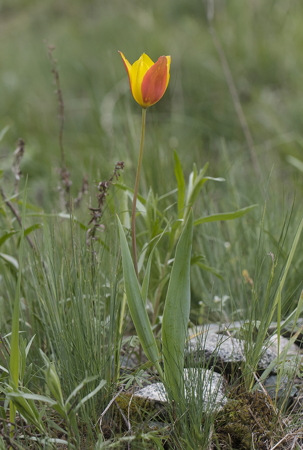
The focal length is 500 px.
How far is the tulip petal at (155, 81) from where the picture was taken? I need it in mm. 389 mm from the camera.
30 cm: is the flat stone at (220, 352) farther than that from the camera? yes
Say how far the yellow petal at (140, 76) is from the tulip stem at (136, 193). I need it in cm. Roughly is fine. ~9 cm
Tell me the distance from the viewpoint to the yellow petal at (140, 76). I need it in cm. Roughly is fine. Close to 40 cm.
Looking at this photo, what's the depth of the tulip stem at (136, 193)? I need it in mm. It's roughly 407 mm from the lens.
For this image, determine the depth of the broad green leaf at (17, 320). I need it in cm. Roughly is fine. It's 36 cm away.
